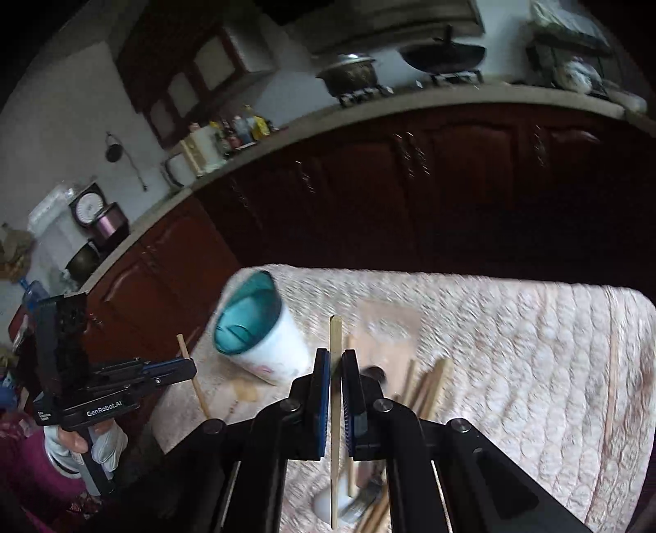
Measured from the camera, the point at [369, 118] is 25.5 inches away.
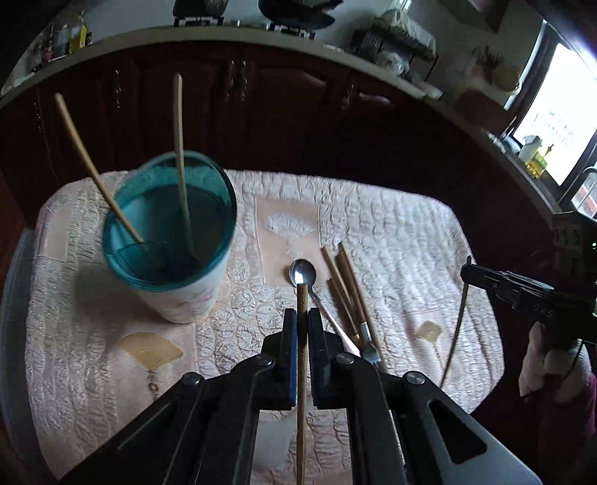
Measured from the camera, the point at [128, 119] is 20.7 inches away.
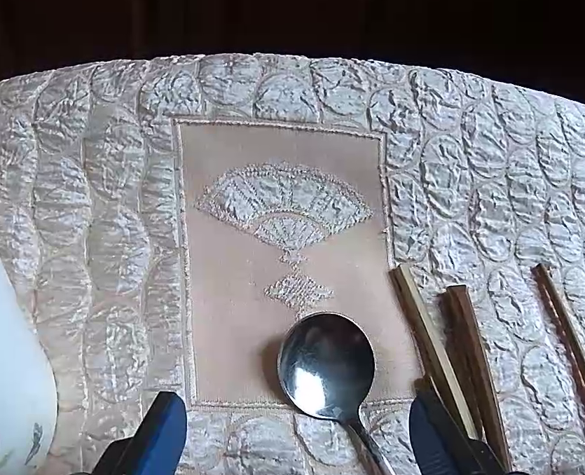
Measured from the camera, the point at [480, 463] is 3.0 inches away.
